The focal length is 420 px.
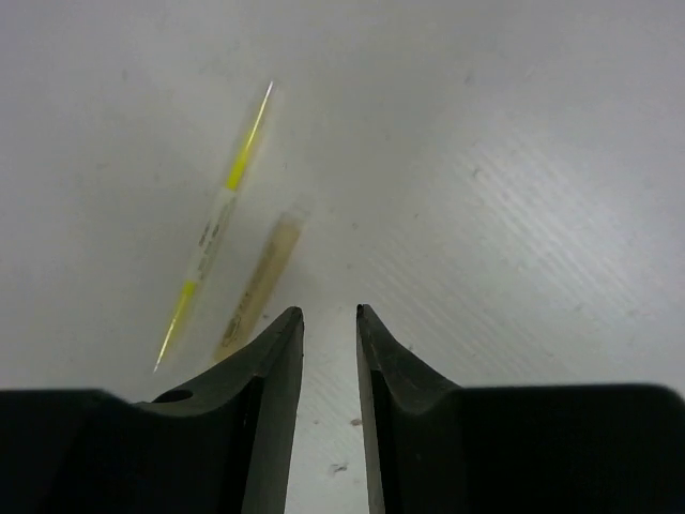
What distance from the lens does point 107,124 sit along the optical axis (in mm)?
205

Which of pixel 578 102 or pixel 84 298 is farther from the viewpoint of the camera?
pixel 84 298

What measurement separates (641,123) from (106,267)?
0.865ft

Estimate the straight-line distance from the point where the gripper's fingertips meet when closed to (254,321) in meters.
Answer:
0.074

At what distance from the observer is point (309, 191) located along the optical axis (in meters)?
0.202

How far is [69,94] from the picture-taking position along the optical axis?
20.5cm

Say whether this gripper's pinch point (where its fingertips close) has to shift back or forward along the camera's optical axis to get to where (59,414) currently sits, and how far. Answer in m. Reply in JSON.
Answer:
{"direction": "back", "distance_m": 0.116}

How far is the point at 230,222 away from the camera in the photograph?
0.206 meters

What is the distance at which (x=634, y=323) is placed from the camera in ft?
0.647

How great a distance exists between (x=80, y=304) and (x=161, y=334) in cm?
4.5

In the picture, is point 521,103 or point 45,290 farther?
point 45,290

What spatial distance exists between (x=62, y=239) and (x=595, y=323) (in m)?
0.266

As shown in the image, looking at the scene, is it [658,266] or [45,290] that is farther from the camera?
[45,290]

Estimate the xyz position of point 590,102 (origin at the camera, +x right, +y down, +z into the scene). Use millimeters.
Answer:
(111, -71, 189)

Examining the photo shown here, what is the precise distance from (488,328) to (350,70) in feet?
0.452

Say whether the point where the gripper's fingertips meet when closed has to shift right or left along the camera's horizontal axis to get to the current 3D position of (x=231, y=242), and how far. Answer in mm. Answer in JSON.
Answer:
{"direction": "left", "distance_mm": 50}

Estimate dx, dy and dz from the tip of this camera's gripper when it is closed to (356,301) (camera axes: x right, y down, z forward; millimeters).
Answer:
(11, 1, 57)

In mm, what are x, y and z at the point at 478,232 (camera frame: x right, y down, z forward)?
(63, -13, 198)

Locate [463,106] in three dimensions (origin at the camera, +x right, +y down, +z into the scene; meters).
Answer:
(0.055, -0.070, 0.193)

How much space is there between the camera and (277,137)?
7.89 inches

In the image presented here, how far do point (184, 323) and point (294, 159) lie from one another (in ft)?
0.326

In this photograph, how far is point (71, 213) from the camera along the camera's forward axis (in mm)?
211

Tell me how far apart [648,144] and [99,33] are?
26.2cm

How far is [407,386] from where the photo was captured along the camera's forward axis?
0.256 feet

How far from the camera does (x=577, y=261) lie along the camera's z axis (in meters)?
0.196
